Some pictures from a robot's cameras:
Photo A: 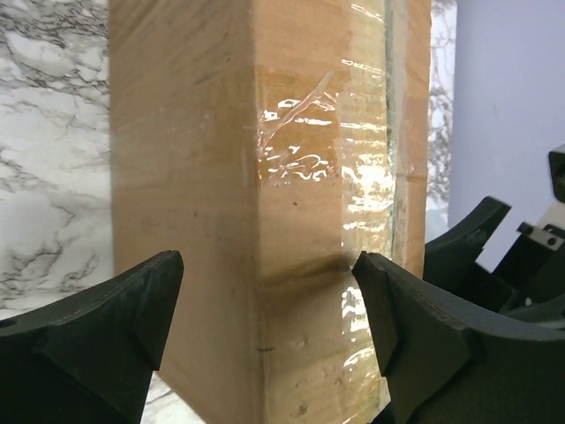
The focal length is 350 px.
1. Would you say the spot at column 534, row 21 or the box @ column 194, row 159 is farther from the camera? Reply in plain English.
I think the spot at column 534, row 21.
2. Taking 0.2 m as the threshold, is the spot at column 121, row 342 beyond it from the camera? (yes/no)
No
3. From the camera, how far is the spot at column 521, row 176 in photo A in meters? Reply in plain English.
The depth is 0.667 m.
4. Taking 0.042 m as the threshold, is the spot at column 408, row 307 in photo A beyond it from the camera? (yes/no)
Yes
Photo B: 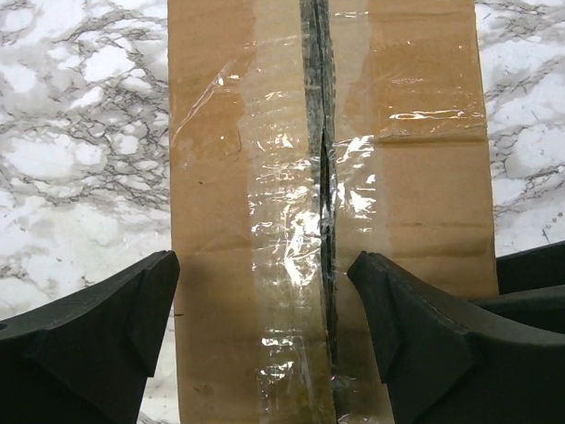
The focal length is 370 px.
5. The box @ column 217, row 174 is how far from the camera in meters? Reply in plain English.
0.161 m or so.
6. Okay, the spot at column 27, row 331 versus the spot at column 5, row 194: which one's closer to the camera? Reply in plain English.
the spot at column 27, row 331
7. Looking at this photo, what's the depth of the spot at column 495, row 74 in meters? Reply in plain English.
Estimated at 0.366 m.
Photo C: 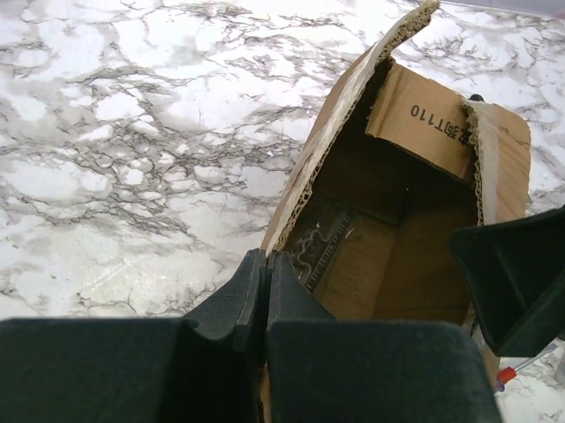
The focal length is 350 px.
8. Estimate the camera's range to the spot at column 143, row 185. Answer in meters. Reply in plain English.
Looks like 0.417 m.
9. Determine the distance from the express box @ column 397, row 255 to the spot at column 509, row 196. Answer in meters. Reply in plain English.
It's about 0.124 m.
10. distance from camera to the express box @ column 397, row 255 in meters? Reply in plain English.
Roughly 0.345 m.
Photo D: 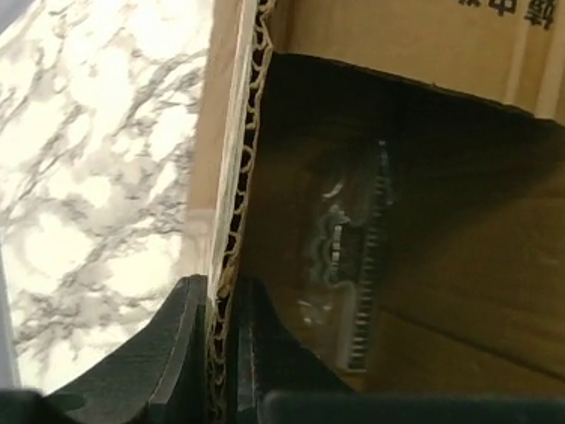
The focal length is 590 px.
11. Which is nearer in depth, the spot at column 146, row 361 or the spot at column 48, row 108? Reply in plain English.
Looks like the spot at column 146, row 361.
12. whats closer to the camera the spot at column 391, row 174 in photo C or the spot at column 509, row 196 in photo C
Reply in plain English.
The closer one is the spot at column 509, row 196 in photo C.
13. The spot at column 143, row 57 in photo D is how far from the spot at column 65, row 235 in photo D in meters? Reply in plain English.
It's about 0.189 m.
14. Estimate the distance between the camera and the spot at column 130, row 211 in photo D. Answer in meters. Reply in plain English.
That's 0.527 m.
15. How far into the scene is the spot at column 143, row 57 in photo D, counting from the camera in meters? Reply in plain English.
It's 0.542 m away.
